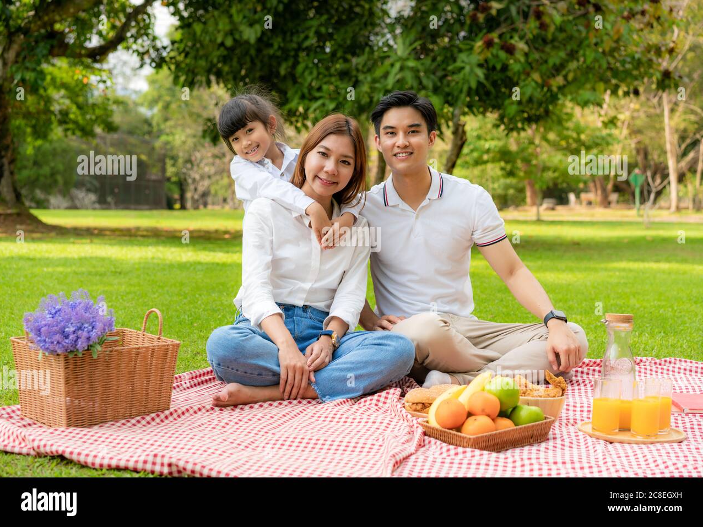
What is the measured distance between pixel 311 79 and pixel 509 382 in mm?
8705

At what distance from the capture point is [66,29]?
14445 millimetres

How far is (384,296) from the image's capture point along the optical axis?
4.45 meters

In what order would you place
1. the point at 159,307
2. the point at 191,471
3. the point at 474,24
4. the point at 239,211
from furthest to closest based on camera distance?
1. the point at 239,211
2. the point at 474,24
3. the point at 159,307
4. the point at 191,471

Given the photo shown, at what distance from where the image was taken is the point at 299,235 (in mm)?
4020

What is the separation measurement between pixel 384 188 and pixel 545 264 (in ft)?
26.2

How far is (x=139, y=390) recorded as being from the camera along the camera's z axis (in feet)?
11.2

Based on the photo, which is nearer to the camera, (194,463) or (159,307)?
(194,463)

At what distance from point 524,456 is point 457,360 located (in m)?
1.10

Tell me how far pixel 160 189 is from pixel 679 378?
122 ft

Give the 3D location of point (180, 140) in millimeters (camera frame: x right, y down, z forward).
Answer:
(-8580, -6162, 38406)

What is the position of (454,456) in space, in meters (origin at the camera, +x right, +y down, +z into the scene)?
(0.40, 0.76, 3.01)

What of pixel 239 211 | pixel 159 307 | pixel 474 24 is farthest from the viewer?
pixel 239 211

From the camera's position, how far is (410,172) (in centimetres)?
423

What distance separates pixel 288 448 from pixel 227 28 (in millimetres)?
9267

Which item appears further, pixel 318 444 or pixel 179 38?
pixel 179 38

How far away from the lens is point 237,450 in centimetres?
305

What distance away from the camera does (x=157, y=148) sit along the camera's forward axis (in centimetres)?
4006

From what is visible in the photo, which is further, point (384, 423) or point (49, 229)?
point (49, 229)

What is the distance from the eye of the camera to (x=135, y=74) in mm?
33781

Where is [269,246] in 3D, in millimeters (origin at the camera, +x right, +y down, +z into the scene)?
(-424, -85, 3939)

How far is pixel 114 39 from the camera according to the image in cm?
1502

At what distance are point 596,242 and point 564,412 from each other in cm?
1409
